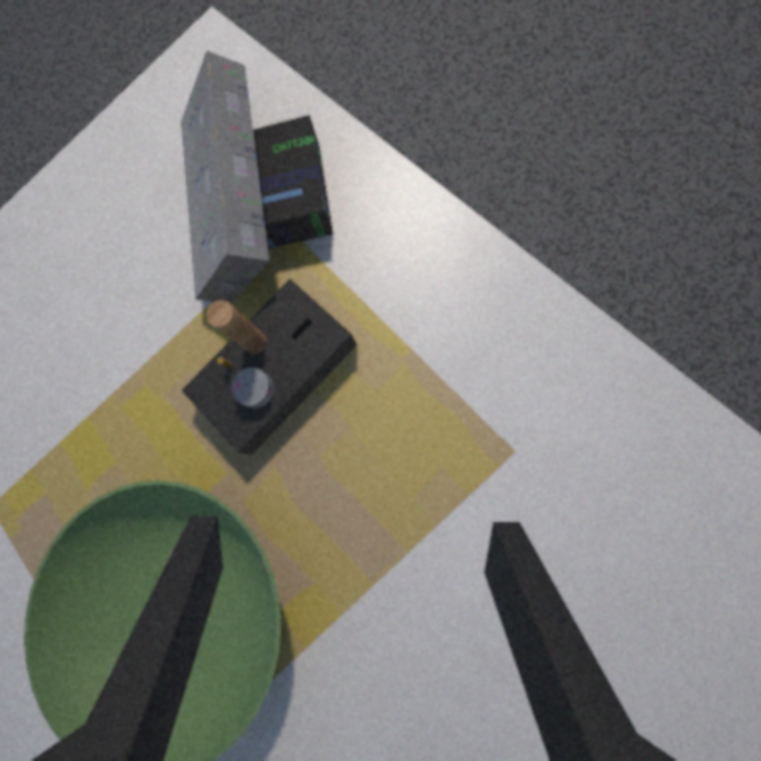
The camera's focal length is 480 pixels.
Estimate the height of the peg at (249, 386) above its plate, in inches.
0.5
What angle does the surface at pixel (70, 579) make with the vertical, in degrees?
41
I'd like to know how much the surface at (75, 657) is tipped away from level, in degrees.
46
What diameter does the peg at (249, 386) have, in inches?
1.1
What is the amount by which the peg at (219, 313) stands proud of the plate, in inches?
2.6
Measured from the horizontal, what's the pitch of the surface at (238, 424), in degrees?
0
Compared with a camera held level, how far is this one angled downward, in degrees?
77
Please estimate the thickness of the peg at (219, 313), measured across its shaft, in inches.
0.7
